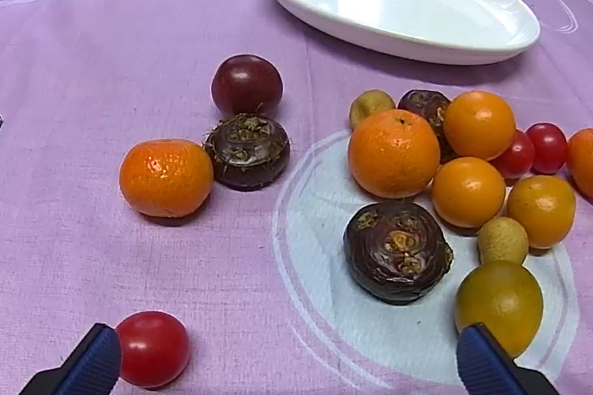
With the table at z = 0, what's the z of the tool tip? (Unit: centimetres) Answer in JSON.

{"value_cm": 2.9}

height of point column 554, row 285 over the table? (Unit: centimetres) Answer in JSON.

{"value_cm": 0.0}

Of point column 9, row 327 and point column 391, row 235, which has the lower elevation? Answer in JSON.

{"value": "point column 9, row 327"}

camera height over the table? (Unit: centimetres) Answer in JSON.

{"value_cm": 15.5}

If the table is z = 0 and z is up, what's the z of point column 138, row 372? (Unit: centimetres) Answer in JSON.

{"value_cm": 1.7}

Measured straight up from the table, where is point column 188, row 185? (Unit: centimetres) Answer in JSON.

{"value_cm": 2.2}

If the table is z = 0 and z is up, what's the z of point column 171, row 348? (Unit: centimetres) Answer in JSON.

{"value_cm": 1.8}

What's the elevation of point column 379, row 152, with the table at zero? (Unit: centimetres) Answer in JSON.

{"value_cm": 2.6}

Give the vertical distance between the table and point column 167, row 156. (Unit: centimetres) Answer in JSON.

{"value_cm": 3.1}

